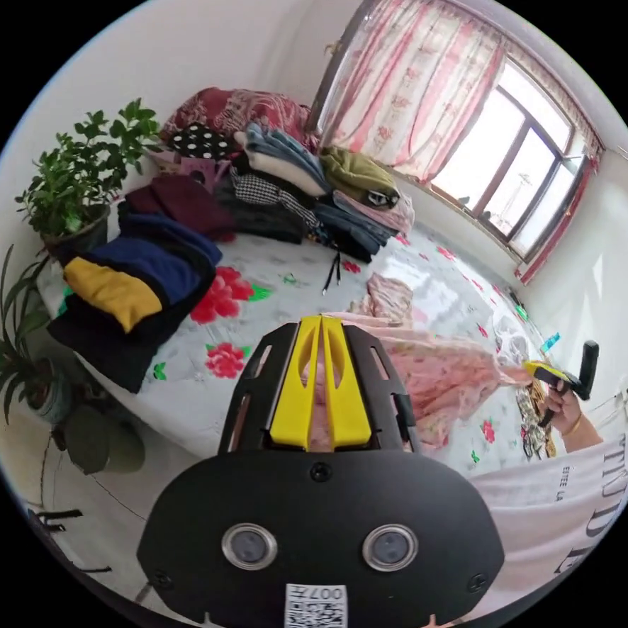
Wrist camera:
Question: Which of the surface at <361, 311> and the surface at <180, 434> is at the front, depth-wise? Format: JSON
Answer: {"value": "surface at <180, 434>"}

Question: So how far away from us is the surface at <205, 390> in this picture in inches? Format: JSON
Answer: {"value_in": 12.0}

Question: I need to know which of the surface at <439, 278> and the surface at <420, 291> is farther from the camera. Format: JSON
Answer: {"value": "surface at <439, 278>"}

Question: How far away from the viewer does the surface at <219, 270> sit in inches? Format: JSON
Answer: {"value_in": 19.9}

